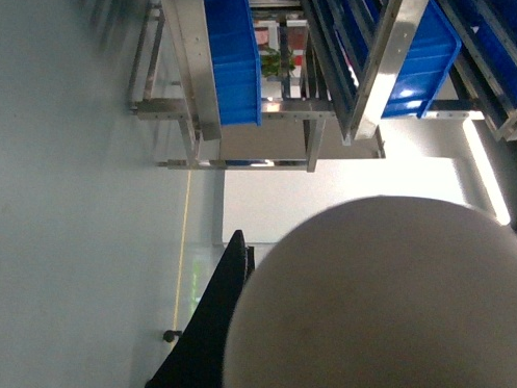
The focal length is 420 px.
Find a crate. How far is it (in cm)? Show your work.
Location: (234, 52)
Edges: (212, 63), (259, 56)
Size in the image = sqrt((259 - 212)**2 + (63 - 56)**2) = 48 px
Actual size ~ 14.1 cm
Distance = focal length * actual size / size in the image = 420 * 14.1 / 48 = 123.4 cm
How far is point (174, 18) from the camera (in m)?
1.056
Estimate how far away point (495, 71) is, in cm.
156.6
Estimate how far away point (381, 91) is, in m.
1.297
